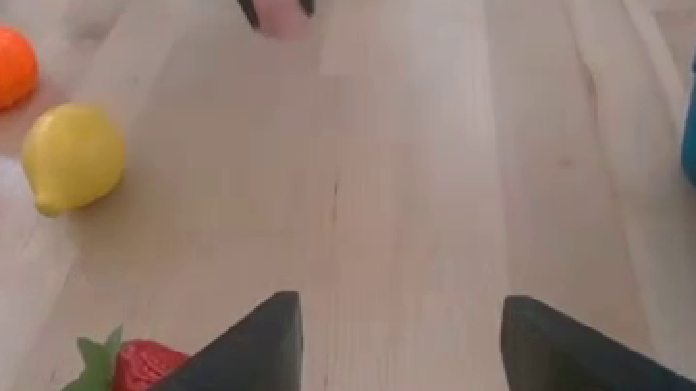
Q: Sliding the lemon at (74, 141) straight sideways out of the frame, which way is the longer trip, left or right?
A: Right
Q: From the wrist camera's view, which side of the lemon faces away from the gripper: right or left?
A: Left
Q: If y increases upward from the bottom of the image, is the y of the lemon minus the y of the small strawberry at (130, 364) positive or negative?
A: Positive
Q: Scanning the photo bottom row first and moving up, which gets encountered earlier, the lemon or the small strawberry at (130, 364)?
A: The small strawberry
